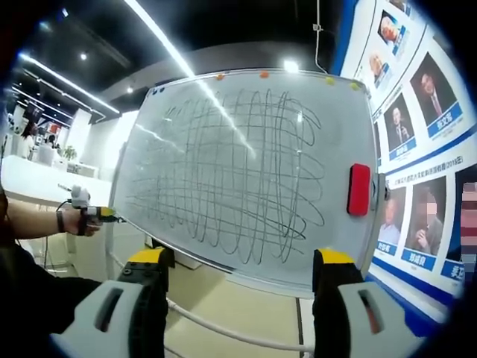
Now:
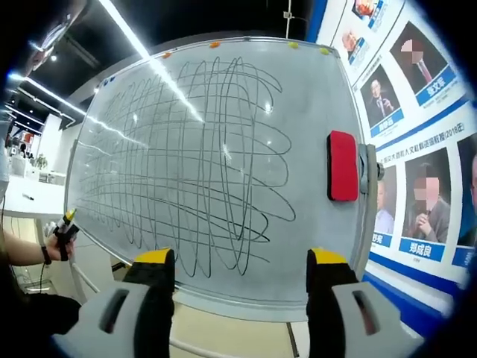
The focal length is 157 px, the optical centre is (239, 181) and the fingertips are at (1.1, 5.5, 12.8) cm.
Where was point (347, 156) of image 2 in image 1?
[362, 183]
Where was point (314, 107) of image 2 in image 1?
[344, 141]
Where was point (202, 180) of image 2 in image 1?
[262, 193]
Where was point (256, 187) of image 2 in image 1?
[299, 201]
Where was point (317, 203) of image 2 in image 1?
[339, 215]
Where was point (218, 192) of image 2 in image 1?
[273, 203]
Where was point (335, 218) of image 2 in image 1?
[350, 227]
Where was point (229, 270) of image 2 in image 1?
[275, 259]
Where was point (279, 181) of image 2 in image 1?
[315, 198]
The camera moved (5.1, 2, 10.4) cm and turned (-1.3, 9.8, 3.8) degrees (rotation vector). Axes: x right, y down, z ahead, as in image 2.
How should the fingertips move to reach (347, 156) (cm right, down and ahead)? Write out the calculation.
Match in image 1: (362, 183)
Lens distortion: too large to triangulate
Depth ≈ 20.0 cm
Right of the camera ≈ 16.7 cm
Down from the camera ≈ -3.8 cm
Offset = (right, down, depth) - fingertips = (16.7, -3.8, 20.0) - (1.1, 5.5, 12.8) = (15.6, -9.3, 7.2) cm
If I closed now, would that point be between the fingertips? no
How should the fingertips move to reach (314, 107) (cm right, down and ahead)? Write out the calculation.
Match in image 1: (344, 141)
Lens distortion: too large to triangulate
Depth ≈ 24.0 cm
Right of the camera ≈ 13.8 cm
Down from the camera ≈ -13.6 cm
Offset = (right, down, depth) - fingertips = (13.8, -13.6, 24.0) - (1.1, 5.5, 12.8) = (12.7, -19.1, 11.2) cm
If I closed now, would that point be between the fingertips? no
